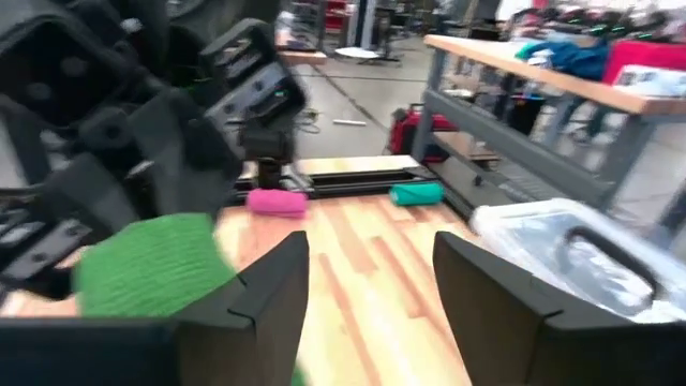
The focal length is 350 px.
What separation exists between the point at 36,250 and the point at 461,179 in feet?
8.559

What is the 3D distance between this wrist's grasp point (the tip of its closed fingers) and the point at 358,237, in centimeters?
52.3

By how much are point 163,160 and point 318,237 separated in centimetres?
47.1

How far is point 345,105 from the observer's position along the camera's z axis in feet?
12.615

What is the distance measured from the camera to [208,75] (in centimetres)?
18.8

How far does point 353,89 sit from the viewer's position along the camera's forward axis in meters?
4.481

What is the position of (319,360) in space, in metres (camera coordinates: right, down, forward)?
(-0.025, 0.202, 0.412)

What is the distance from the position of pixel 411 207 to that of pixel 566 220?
1.053 feet

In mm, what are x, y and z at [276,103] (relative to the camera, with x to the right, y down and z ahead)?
(-39, -53, 209)

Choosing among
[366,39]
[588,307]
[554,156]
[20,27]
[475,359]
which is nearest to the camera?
[588,307]

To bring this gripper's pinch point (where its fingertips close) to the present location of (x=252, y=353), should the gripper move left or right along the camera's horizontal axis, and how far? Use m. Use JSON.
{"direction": "left", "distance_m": 0.025}

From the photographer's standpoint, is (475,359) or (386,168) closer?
(475,359)

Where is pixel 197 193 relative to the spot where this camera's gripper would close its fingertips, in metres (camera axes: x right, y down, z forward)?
(-0.078, -0.017, 0.054)

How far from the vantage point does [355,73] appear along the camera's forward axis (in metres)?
5.136

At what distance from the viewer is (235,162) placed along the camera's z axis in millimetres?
190

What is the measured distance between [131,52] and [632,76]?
1.296 metres

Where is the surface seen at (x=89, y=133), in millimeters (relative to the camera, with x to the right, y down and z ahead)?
(-117, -27, 160)

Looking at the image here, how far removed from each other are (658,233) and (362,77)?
4.169 m

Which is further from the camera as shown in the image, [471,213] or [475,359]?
[471,213]

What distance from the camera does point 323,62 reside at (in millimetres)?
2127

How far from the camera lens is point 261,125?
21.1 cm

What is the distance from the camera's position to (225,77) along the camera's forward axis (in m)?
0.187

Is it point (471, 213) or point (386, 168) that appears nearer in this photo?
point (471, 213)

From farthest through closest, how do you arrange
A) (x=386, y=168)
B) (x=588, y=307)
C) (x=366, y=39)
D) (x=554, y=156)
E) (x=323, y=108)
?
(x=323, y=108)
(x=366, y=39)
(x=554, y=156)
(x=386, y=168)
(x=588, y=307)

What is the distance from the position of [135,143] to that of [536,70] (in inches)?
57.98

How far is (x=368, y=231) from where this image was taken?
25.48 inches

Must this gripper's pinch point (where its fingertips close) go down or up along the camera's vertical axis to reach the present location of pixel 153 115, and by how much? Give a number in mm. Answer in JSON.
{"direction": "up", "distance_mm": 54}
